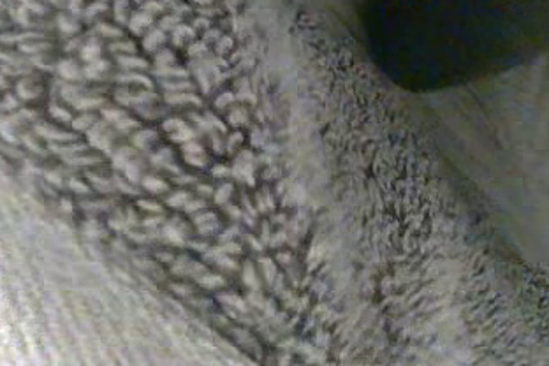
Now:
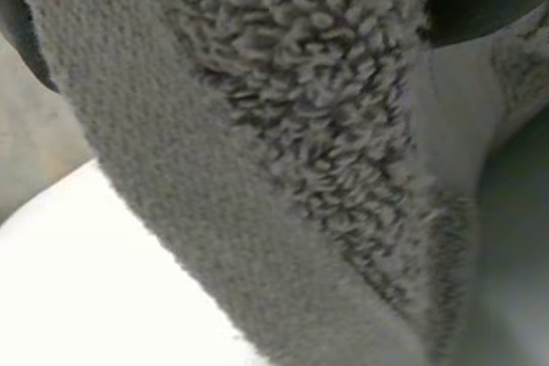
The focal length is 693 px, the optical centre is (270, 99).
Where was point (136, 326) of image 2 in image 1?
out of view
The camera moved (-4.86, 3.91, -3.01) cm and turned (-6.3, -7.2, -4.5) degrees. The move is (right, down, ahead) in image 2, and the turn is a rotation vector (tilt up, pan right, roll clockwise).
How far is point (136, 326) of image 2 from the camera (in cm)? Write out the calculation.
Match in image 1: out of view, so can't triangulate
Depth ≈ 35.7 cm
